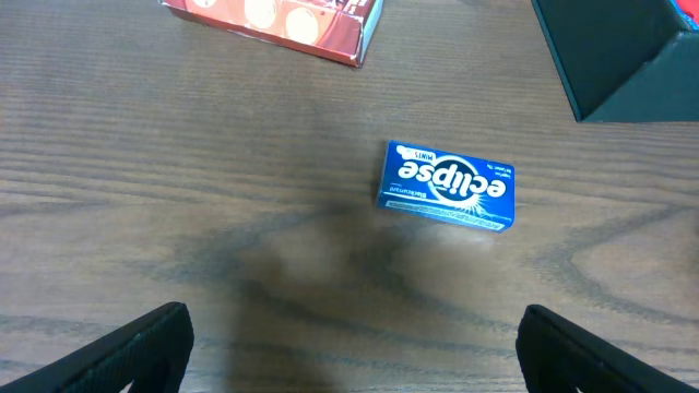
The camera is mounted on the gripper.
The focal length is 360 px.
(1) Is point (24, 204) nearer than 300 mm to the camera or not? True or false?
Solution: true
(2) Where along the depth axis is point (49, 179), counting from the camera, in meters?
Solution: 0.206 m
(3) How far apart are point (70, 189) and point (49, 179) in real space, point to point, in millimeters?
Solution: 15 mm
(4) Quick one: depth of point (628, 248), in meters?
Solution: 0.217 m
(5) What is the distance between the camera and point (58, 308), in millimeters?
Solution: 179 mm
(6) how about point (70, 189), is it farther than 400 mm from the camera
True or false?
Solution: false
